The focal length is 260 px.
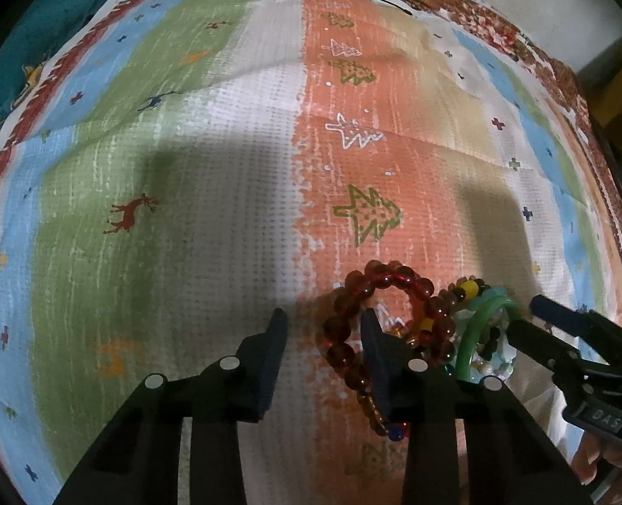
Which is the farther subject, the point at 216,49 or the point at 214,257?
the point at 216,49

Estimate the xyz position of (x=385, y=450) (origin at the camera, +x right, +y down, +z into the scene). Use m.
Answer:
(0.041, 0.113, 0.110)

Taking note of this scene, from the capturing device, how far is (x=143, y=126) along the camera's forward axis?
0.403ft

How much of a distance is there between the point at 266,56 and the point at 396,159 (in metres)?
0.146

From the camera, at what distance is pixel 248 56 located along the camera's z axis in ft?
0.558

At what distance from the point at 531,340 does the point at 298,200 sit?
0.526ft

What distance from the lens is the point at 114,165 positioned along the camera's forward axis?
4.72 inches

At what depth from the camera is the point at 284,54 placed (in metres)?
0.180

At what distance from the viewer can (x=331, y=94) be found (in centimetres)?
16.9

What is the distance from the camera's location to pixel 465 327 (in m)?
0.125

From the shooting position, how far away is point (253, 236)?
13.1cm

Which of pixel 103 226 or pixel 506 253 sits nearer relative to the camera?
pixel 103 226

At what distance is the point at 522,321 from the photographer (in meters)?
0.112

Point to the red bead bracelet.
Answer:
(382, 277)

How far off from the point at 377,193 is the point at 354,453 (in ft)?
0.508

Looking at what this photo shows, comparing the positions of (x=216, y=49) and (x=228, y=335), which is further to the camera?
(x=216, y=49)

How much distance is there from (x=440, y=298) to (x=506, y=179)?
165mm

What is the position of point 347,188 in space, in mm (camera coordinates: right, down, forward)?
(22, -39, 150)
